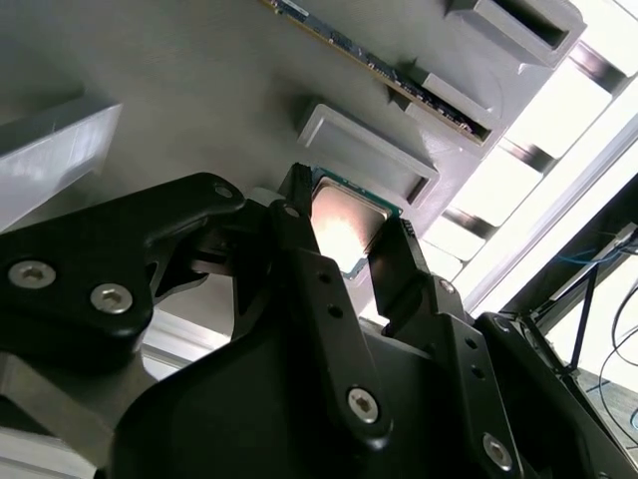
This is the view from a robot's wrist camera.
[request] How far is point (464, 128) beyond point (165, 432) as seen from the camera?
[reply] Depth difference is 8.3 cm.
